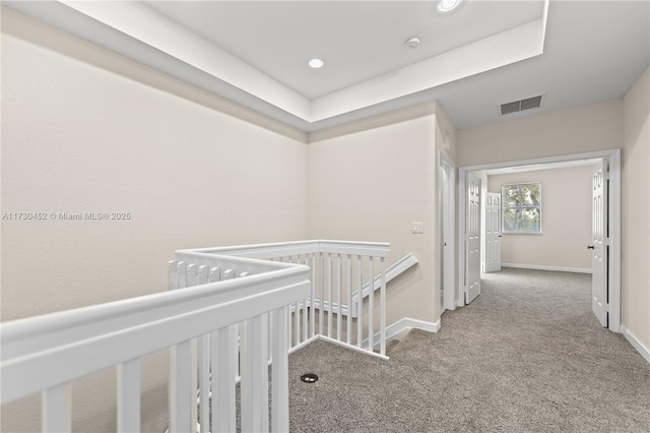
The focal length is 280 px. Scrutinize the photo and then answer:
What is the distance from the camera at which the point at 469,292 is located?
4.05 m

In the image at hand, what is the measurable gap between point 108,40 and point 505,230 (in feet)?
27.3

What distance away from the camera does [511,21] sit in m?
2.24

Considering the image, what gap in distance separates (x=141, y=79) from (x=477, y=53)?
2.87 metres

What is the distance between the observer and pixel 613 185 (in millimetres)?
2963

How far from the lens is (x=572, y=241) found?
6504mm

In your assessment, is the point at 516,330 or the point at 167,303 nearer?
the point at 167,303

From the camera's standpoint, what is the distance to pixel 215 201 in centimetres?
287

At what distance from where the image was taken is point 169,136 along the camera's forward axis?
8.21 feet

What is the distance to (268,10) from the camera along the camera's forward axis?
84.2 inches

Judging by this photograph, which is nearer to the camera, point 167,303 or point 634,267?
point 167,303

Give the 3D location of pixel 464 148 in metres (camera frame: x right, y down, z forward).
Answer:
(1.96, -0.95, 4.00)

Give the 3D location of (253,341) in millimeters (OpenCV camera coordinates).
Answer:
(-259, 450, 1030)

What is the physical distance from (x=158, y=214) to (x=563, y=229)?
26.7ft

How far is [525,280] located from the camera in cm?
568

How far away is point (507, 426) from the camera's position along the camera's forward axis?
1649mm

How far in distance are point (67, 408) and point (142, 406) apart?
2146mm

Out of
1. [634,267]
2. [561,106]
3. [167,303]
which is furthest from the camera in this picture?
[561,106]

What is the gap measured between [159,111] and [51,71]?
685 millimetres

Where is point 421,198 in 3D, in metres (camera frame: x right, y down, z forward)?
(1.06, -0.19, 3.12)

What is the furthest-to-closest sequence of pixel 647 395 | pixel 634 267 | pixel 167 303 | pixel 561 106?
pixel 561 106 > pixel 634 267 > pixel 647 395 > pixel 167 303

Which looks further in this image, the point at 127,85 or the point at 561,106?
the point at 561,106

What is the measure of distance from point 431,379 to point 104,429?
7.94 feet
